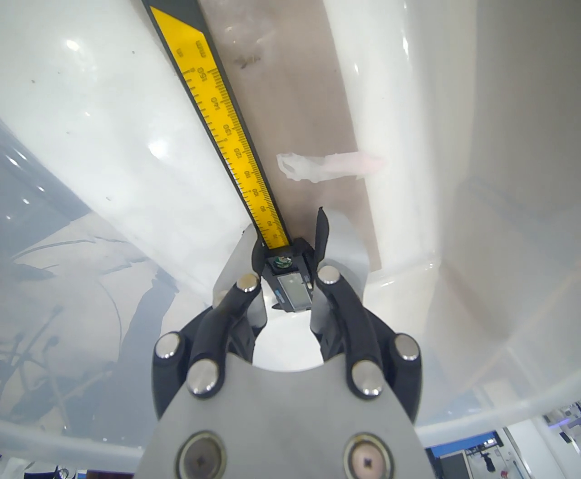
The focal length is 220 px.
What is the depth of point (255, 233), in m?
0.115
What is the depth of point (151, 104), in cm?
8.0
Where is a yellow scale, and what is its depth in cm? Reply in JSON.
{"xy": [186, 42], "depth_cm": 6.3}
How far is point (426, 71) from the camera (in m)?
0.079
